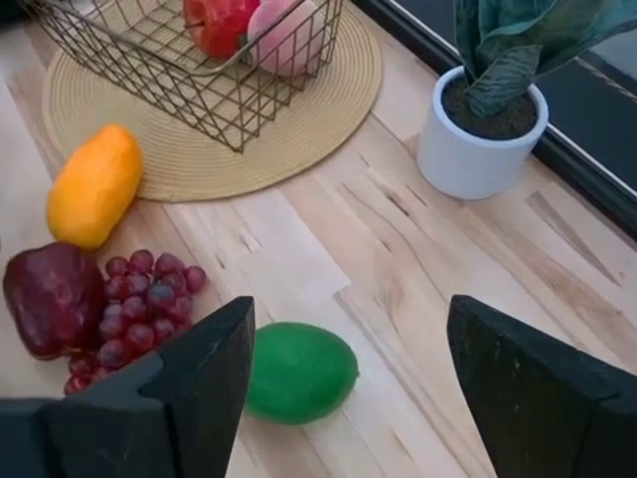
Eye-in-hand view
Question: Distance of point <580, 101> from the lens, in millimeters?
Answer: 1604 millimeters

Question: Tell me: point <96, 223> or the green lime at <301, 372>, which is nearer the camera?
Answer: the green lime at <301, 372>

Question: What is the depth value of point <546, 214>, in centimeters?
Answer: 39.1 centimeters

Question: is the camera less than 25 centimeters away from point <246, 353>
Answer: yes

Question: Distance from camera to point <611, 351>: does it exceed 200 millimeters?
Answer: yes

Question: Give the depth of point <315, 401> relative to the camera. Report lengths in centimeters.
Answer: 26.4 centimeters

